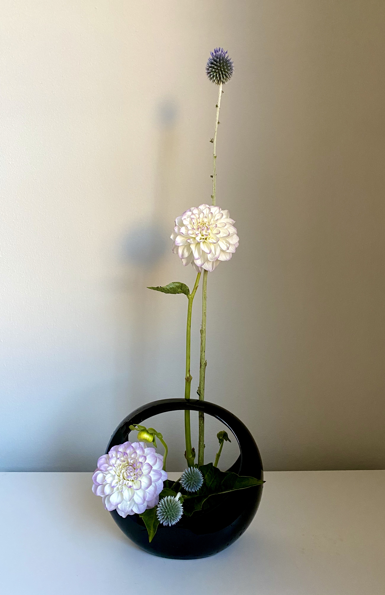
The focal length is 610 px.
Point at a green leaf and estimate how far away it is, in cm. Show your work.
Location: (216, 487)
Opposite edges: (183, 502), (261, 479)
Size in pixels = √((261 − 183)² + (502 − 479)²) = 81 px
Physical size ≈ 9.7 cm
Depth = focal length × physical size / size in pixels = 610 × 9.7 / 81 = 73.0 cm
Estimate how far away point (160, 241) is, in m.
0.962
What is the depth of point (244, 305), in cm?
97.8
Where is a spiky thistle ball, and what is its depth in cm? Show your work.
Location: (219, 66)
Opposite edges: (218, 47), (220, 83)
Size in pixels = √((220 − 218)² + (83 − 47)²) = 36 px
Physical size ≈ 4.8 cm
Depth = focal length × physical size / size in pixels = 610 × 4.8 / 36 = 81.3 cm
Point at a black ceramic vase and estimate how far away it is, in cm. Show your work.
Location: (220, 510)
Opposite edges: (195, 558), (202, 401)
Size in pixels = √((202 − 195)² + (558 − 401)²) = 157 px
Physical size ≈ 18.5 cm
Depth = focal length × physical size / size in pixels = 610 × 18.5 / 157 = 71.9 cm
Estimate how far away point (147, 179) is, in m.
0.954
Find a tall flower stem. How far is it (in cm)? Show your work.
Location: (203, 291)
Opposite edges: (197, 463), (221, 83)
Size in pixels = √((221 − 197)² + (463 − 83)²) = 381 px
Physical size ≈ 50.0 cm
Depth = focal length × physical size / size in pixels = 610 × 50.0 / 381 = 80.1 cm
